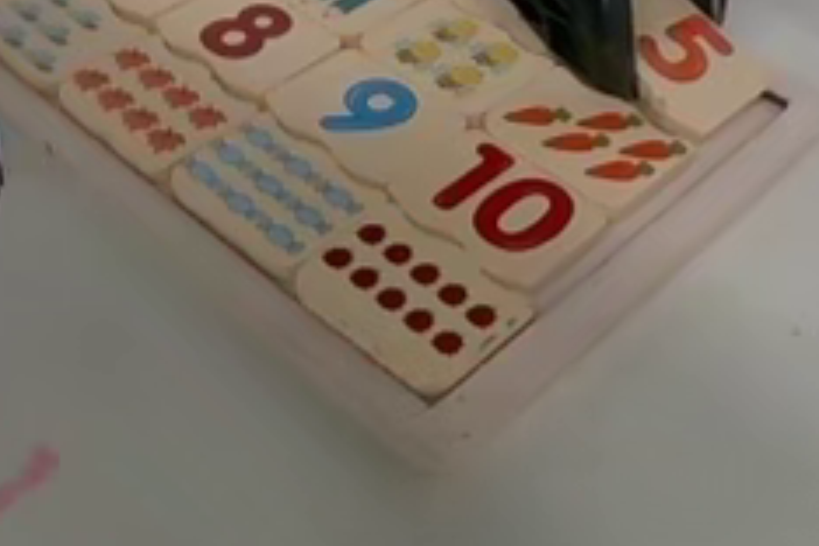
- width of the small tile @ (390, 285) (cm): 3.6
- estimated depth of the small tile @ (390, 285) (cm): 24.8
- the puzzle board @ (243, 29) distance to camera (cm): 30.4
